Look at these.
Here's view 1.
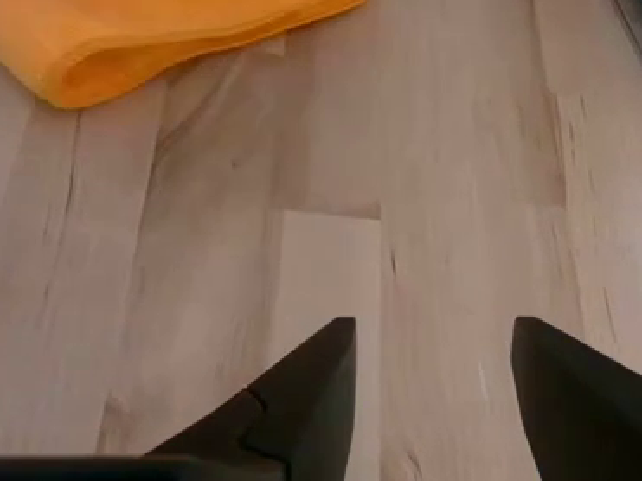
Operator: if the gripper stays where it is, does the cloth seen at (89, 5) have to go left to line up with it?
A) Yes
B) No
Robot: B)
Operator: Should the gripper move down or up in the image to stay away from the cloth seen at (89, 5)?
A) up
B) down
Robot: B)
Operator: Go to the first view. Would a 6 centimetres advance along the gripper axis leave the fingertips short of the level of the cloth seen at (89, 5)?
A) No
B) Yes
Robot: B)
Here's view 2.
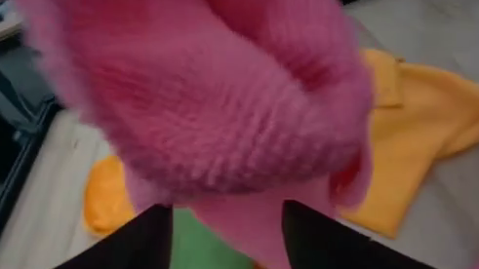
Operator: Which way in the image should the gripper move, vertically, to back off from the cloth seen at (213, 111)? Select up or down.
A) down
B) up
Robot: A)
